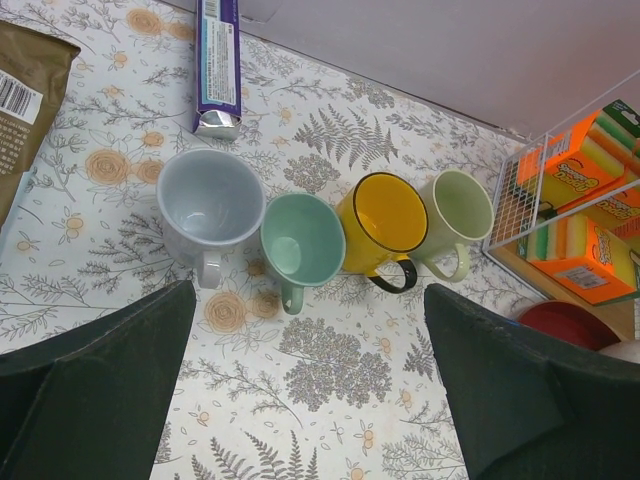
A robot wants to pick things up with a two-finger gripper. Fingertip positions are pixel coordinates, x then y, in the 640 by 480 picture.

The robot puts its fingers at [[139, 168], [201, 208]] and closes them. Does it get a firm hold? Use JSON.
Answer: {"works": true}

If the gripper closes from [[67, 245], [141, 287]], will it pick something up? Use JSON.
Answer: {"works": false, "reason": "misses"}

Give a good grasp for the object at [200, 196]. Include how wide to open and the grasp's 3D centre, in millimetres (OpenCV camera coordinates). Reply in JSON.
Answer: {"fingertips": [[141, 216], [235, 266]], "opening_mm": 84, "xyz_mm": [-100, -1, 318]}

